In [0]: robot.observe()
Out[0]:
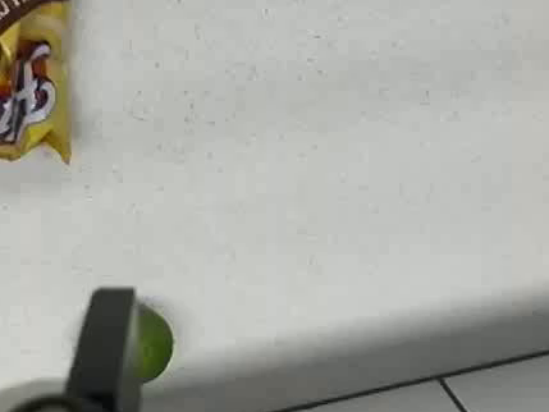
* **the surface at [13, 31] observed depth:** 0.470 metres
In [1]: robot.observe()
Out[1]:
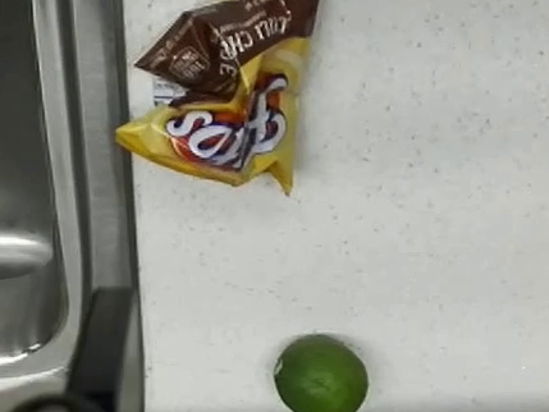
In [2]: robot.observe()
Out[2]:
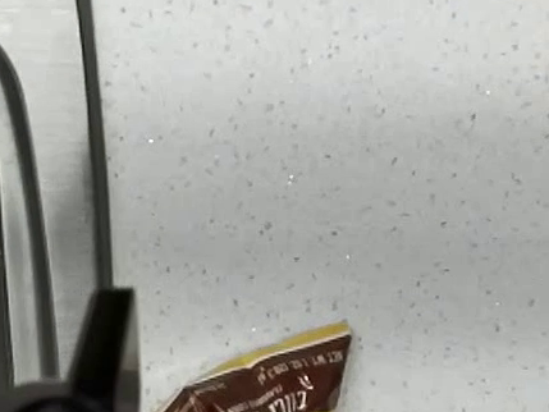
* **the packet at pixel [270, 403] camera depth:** 0.419 metres
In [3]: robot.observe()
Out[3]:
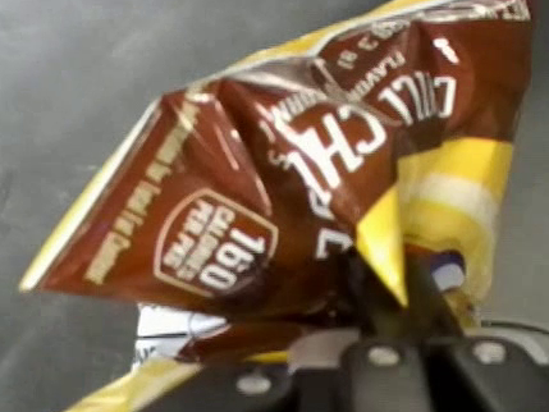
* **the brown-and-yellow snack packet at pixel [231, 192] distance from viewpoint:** 0.145 metres
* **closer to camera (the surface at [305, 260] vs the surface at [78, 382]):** The surface at [305, 260]
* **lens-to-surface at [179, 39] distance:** 0.238 metres
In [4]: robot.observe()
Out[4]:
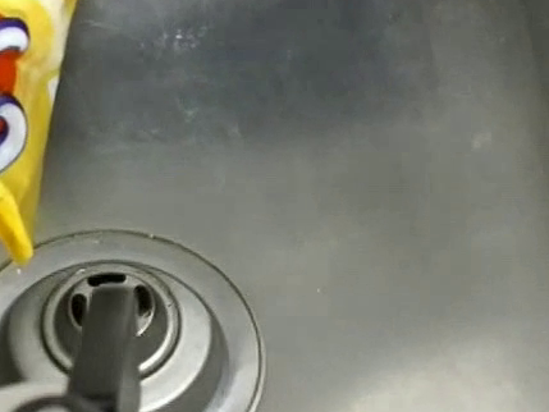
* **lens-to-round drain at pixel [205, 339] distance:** 0.357 metres
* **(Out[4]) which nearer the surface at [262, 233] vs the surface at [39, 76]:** The surface at [39, 76]
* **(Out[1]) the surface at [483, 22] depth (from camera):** 0.554 metres
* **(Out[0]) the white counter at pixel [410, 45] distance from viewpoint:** 0.625 metres
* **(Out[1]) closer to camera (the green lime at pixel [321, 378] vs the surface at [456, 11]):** The surface at [456, 11]
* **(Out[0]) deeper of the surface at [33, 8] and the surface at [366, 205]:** The surface at [366, 205]
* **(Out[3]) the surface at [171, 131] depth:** 0.144 metres
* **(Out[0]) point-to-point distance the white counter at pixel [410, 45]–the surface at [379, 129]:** 0.062 metres
